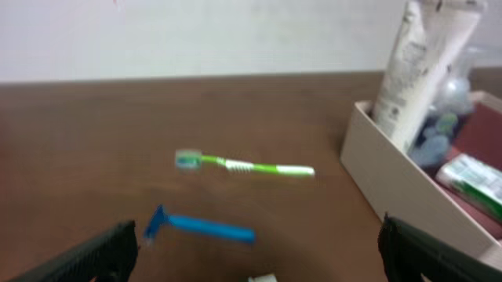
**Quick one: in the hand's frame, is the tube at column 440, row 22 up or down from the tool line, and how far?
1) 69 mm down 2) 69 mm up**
2

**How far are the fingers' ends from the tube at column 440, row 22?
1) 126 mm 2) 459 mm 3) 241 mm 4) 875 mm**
3

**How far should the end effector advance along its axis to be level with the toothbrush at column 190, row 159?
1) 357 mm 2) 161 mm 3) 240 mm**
3

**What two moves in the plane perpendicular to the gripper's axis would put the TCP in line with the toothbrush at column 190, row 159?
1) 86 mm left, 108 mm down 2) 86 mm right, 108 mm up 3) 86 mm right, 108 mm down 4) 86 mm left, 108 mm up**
1

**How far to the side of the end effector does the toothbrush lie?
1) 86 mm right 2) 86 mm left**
2

